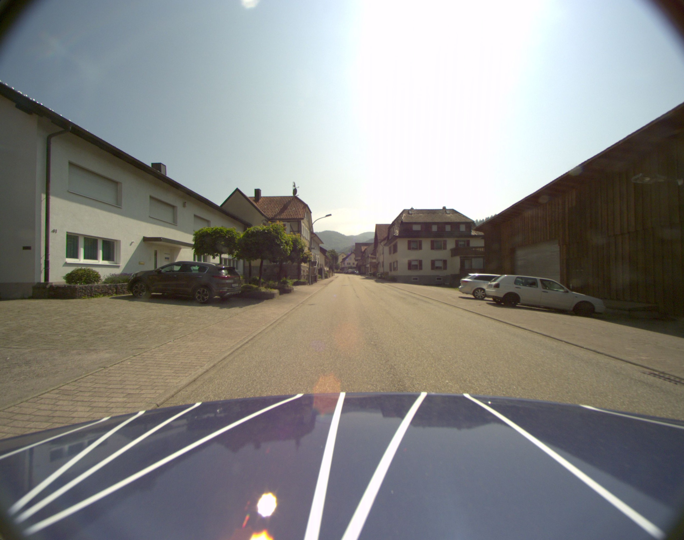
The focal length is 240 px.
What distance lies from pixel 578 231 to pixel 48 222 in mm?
23972

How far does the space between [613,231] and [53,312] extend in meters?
21.6

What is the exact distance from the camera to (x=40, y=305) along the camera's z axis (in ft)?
26.3

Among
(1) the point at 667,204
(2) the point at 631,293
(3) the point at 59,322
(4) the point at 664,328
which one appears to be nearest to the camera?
(3) the point at 59,322

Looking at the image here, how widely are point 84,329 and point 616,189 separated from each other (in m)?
20.1

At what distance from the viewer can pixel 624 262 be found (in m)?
10.5

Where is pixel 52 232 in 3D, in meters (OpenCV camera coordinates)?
(-10.98, -1.53, 9.08)

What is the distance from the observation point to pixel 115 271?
454 inches

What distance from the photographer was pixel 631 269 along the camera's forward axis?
33.3 ft

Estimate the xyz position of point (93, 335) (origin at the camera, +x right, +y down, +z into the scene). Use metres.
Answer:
(-5.95, 1.49, 5.72)

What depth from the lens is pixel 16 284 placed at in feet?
28.0

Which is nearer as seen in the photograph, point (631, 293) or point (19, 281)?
point (19, 281)

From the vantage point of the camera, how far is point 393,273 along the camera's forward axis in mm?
40710

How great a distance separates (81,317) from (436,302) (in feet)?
44.9

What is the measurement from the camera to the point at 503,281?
10462mm

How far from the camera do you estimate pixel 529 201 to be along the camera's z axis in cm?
1613

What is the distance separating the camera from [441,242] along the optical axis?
35994 mm

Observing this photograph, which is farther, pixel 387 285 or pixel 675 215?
pixel 387 285

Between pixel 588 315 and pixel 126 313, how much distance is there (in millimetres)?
16633

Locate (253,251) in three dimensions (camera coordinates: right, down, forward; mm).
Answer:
(-4237, -983, 11325)

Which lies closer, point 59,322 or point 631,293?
point 59,322

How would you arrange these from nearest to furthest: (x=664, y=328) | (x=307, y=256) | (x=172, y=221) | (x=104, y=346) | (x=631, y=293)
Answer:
1. (x=104, y=346)
2. (x=664, y=328)
3. (x=631, y=293)
4. (x=172, y=221)
5. (x=307, y=256)

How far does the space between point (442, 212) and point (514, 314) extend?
113 feet
